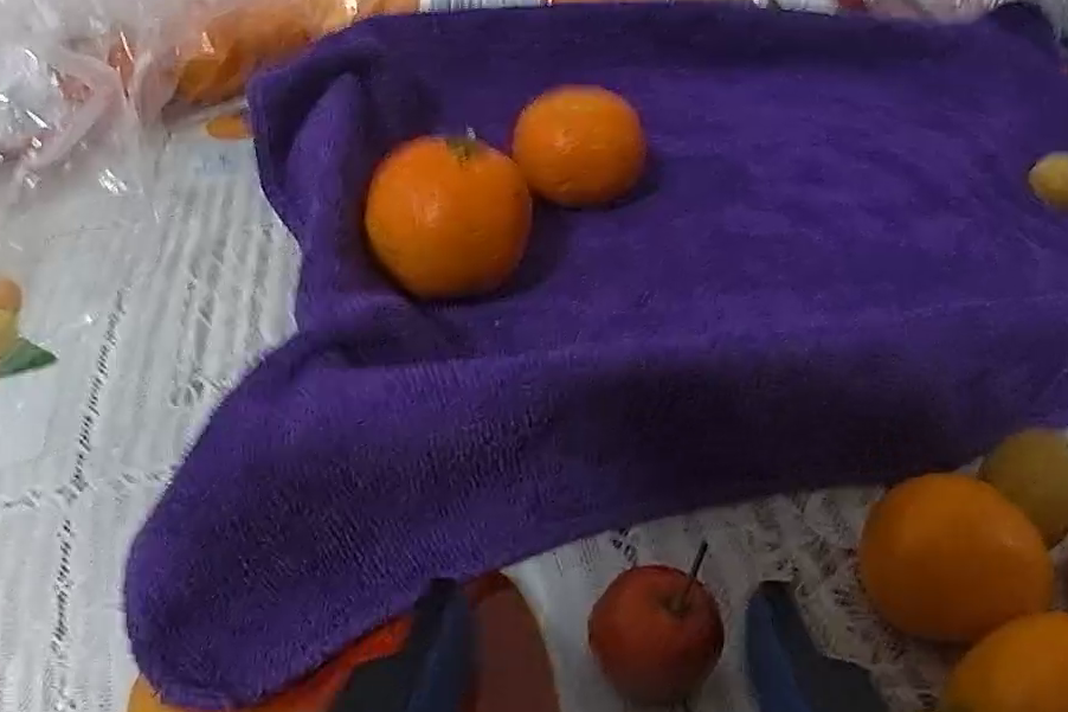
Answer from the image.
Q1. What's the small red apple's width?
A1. ~0.02 metres.

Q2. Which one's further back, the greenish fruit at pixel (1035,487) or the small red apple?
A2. The greenish fruit.

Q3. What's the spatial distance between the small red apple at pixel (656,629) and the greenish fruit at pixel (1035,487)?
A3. ~0.09 metres.

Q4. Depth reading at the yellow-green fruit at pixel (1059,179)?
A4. ~0.23 metres.

